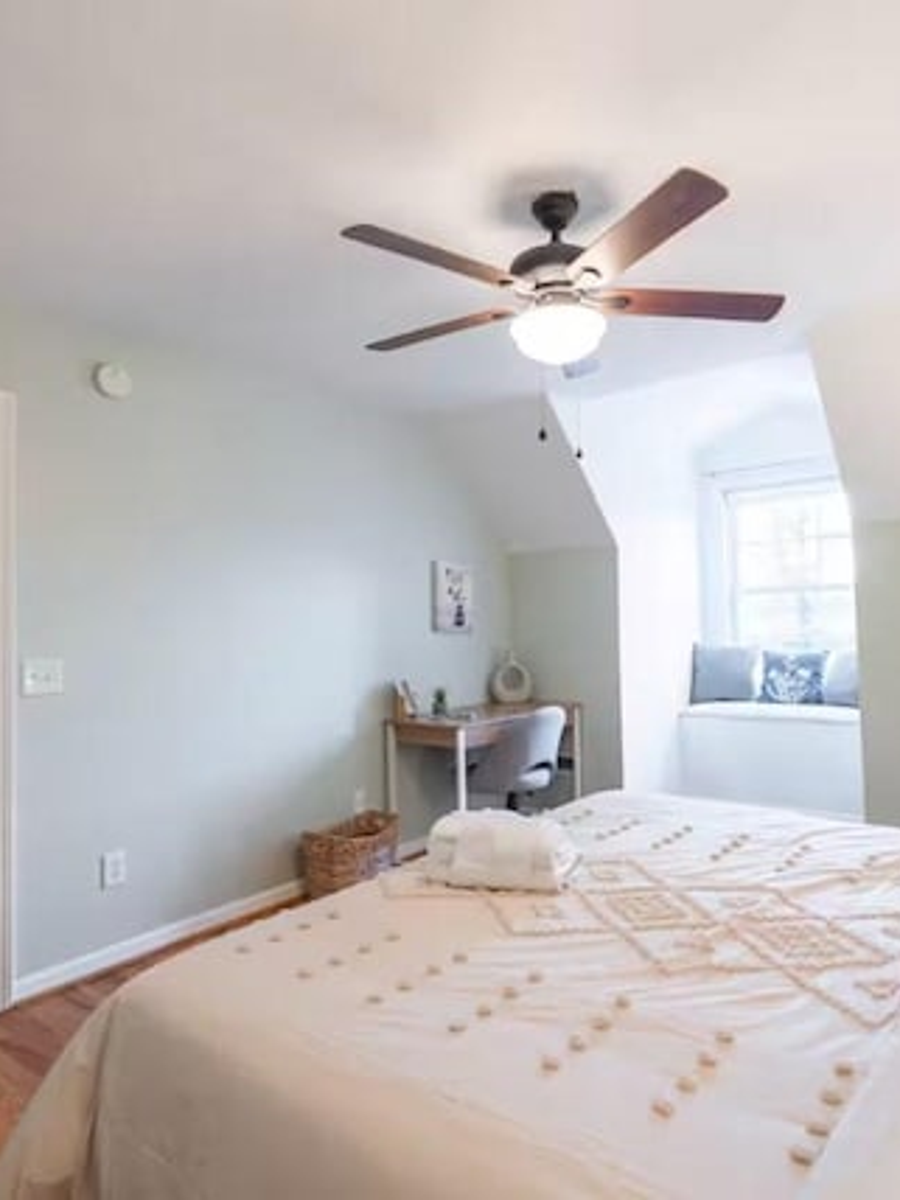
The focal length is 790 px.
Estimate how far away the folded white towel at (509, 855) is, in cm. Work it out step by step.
Opposite edges: (426, 846), (577, 854)
Actual size: about 34.8 cm
Apparent size = sqrt((577 - 426)^2 + (854 - 846)^2) = 151 px
Depth = focal length * actual size / apparent size = 790 * 34.8 / 151 = 182.1 cm
